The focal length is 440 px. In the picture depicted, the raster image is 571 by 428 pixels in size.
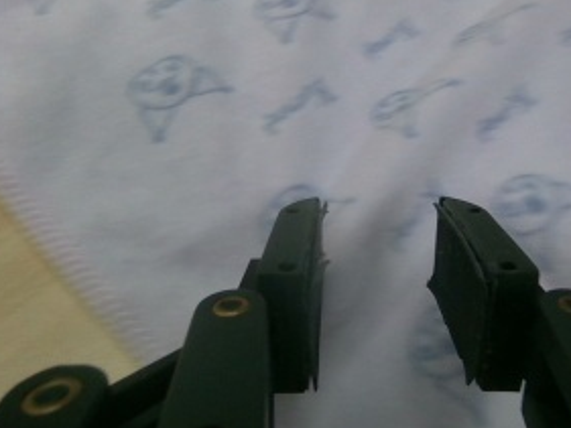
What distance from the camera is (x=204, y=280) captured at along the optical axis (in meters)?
0.118

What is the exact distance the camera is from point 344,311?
10.3 centimetres

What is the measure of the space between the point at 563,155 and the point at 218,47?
0.127 meters

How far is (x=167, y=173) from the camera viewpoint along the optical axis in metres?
0.130

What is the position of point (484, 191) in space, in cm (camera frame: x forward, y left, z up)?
(13.1, -6.2, 0.7)

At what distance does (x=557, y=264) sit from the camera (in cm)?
11.0

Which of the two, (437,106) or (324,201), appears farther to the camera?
(437,106)

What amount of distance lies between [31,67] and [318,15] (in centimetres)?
9.6

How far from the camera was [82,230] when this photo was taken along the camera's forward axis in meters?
0.121

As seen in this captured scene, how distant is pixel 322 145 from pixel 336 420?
0.264 ft

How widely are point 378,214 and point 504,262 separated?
0.175 feet

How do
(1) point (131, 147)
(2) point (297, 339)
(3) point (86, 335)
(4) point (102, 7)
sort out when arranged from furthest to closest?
(4) point (102, 7)
(1) point (131, 147)
(3) point (86, 335)
(2) point (297, 339)

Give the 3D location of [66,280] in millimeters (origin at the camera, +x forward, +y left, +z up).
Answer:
(115, 53, -16)

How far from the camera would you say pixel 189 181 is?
13.0 centimetres

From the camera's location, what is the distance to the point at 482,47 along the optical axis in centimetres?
16.5

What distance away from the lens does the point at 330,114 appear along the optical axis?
146 millimetres

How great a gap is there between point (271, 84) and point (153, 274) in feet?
0.237

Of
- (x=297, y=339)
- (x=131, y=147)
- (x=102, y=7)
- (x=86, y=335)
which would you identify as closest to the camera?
(x=297, y=339)

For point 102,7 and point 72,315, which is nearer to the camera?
point 72,315

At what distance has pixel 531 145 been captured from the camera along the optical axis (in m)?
0.147

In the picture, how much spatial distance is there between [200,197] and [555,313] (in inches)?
3.72

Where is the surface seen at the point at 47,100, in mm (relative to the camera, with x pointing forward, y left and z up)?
(137, 69, 33)

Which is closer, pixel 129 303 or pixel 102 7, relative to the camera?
pixel 129 303
